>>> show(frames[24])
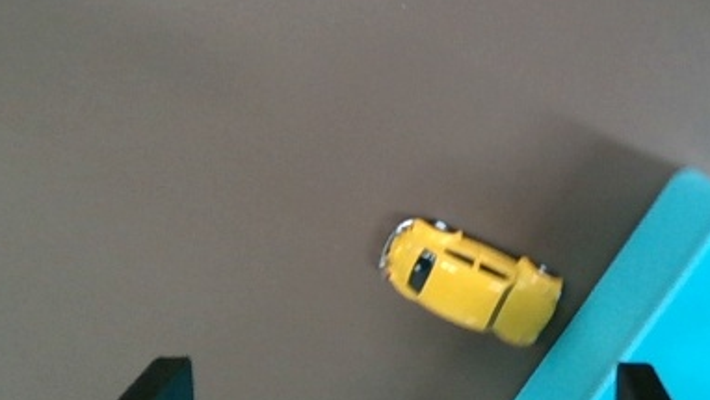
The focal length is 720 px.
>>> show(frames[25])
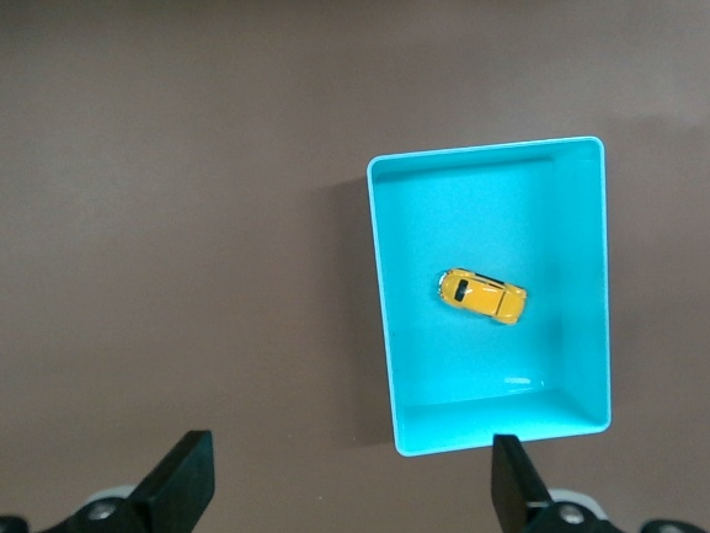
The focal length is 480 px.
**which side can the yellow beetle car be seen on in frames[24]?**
Right

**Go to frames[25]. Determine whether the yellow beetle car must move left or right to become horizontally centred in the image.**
Left

